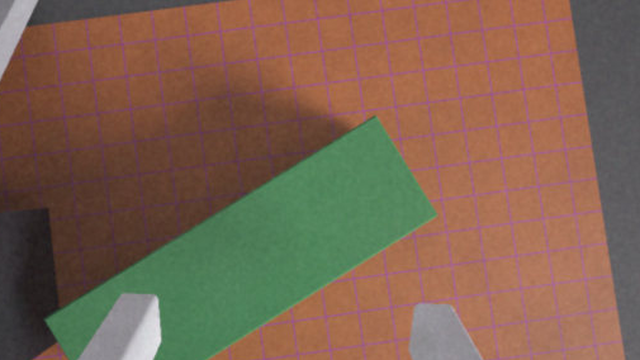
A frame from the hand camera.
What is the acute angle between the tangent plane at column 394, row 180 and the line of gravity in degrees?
90

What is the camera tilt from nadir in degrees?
5

